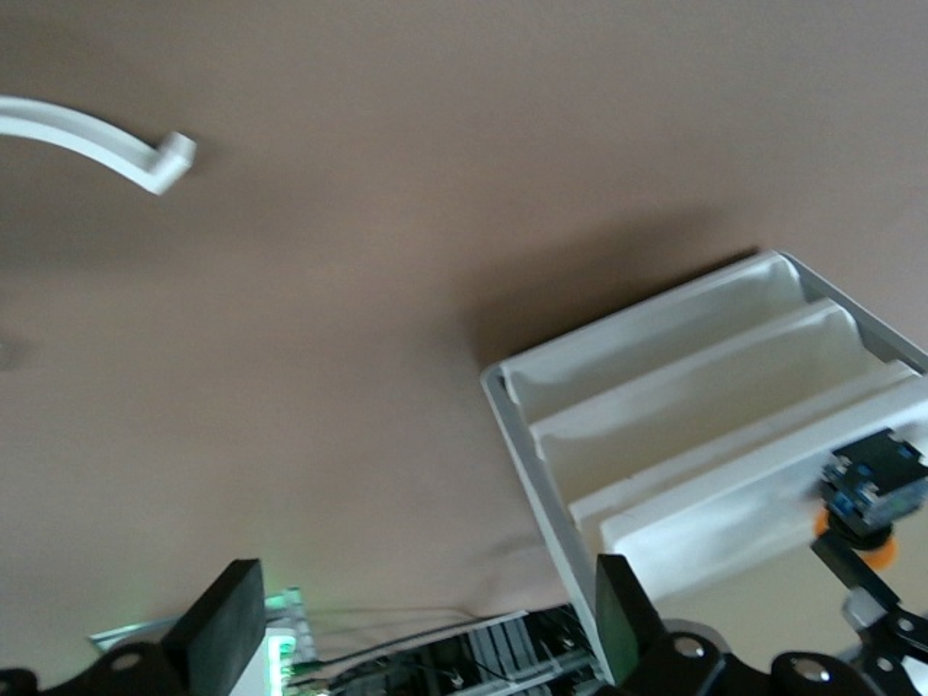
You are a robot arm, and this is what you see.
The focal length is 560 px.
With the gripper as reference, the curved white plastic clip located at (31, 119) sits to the left.
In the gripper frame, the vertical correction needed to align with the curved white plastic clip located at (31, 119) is 0.157 meters up.
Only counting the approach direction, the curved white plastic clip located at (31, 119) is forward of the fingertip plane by 0.094 meters.
